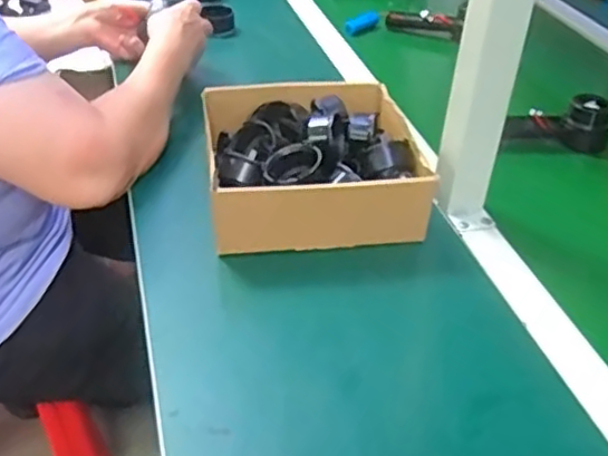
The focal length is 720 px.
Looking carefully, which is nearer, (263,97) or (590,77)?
(263,97)

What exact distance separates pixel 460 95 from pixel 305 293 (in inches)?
8.95

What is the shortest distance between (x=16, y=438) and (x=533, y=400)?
1087 millimetres

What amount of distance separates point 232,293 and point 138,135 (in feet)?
0.706

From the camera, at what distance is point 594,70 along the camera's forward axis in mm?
1147

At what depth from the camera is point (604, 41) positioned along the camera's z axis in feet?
3.453

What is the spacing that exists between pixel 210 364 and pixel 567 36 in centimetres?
89.7

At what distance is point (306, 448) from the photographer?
1.626 ft

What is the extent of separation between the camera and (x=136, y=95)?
29.42 inches

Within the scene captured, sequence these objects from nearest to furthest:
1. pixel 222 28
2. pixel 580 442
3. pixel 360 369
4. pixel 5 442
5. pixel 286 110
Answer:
pixel 580 442 < pixel 360 369 < pixel 286 110 < pixel 222 28 < pixel 5 442

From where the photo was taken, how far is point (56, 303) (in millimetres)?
840

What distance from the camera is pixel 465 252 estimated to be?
66.8 cm

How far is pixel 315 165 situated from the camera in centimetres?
64.2

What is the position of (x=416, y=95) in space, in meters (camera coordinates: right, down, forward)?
(0.181, -0.214, 1.160)

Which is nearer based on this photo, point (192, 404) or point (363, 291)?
point (192, 404)

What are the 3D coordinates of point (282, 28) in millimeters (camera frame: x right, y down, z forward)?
(-33, -307, 1106)

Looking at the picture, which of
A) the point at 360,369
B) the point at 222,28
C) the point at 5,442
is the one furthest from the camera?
the point at 5,442

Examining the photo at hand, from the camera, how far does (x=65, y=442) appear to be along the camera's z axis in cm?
107.9

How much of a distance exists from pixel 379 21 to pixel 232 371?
0.737 metres

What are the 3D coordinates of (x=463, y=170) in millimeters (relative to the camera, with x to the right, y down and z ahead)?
(153, -56, 690)

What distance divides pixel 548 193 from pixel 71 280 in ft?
2.480

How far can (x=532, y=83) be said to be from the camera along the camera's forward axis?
122.2 centimetres

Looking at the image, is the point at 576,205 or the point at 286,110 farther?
the point at 576,205
